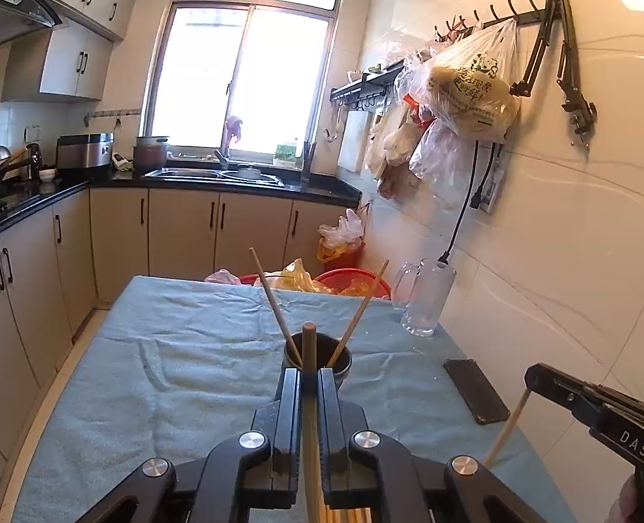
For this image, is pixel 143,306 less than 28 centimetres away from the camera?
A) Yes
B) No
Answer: B
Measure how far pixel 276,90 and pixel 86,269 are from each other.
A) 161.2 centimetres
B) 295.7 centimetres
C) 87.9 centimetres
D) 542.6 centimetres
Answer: A
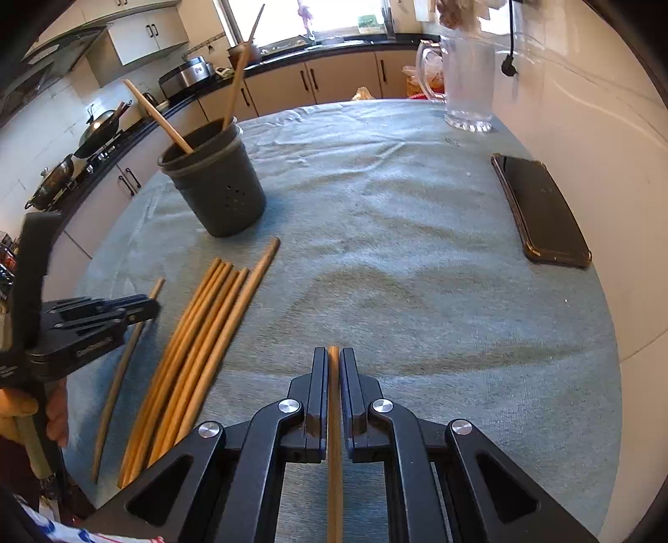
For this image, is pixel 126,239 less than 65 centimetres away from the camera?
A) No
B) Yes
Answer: B
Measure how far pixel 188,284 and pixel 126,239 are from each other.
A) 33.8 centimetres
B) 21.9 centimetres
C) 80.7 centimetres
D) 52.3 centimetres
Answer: B
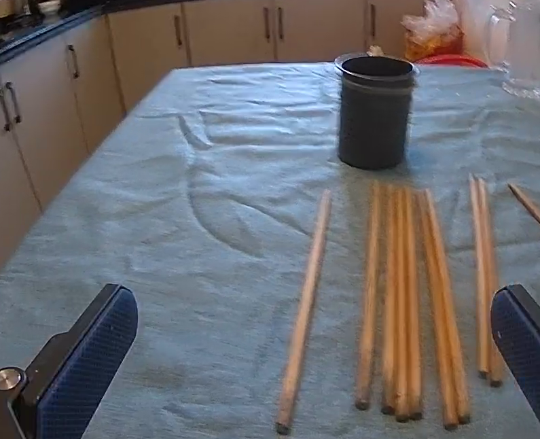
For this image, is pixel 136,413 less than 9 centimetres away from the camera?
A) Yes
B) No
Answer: B
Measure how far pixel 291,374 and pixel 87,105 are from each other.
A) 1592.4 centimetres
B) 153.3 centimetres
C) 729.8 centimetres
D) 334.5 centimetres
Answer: B
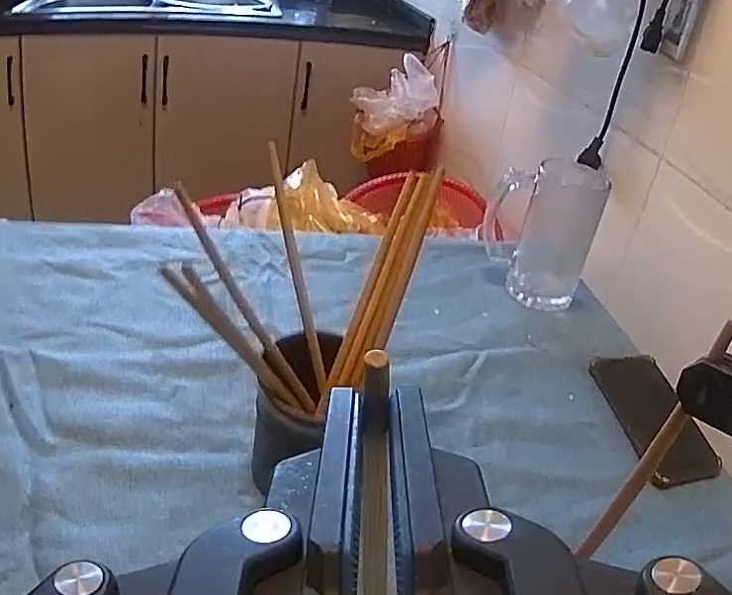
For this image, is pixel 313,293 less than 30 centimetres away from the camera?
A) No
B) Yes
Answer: A
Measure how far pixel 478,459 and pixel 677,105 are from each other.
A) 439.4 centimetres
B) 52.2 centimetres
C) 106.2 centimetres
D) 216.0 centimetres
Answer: B
